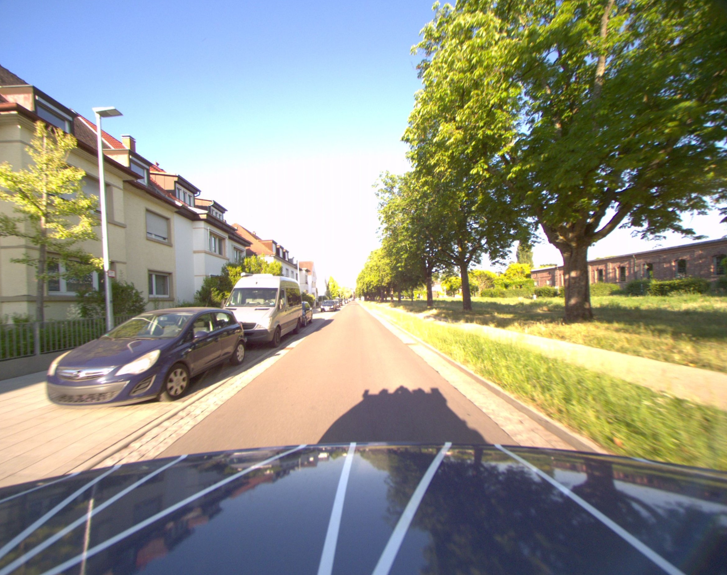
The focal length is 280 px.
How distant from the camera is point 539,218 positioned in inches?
391

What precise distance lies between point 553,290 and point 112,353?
53.8 meters

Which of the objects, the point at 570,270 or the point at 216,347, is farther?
the point at 570,270

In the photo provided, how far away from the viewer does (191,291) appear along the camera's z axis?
17.1m

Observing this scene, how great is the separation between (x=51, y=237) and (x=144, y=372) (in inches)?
255

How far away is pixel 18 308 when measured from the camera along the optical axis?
769 cm

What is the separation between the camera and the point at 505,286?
6638 centimetres

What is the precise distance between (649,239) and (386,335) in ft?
39.7

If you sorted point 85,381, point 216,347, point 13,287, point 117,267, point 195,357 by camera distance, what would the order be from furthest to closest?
point 117,267, point 13,287, point 216,347, point 195,357, point 85,381

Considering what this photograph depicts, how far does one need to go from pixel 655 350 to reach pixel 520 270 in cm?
8115

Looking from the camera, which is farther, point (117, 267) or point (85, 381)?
point (117, 267)

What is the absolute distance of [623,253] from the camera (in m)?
49.3

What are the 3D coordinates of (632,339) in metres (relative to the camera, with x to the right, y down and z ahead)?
(6.29, 1.24, 6.79)

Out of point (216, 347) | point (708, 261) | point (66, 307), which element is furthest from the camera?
point (708, 261)

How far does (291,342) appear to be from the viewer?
1151cm

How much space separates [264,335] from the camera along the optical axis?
862 cm

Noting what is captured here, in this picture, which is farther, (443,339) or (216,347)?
(443,339)

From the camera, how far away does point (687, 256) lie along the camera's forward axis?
40.7 metres

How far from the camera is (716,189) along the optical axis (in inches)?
403

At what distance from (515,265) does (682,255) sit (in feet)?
118

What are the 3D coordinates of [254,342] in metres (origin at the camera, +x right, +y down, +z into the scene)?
(-3.43, 1.73, 8.52)

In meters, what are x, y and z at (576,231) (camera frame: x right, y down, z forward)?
(7.40, -1.93, 10.24)

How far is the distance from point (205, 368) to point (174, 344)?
3.17 feet
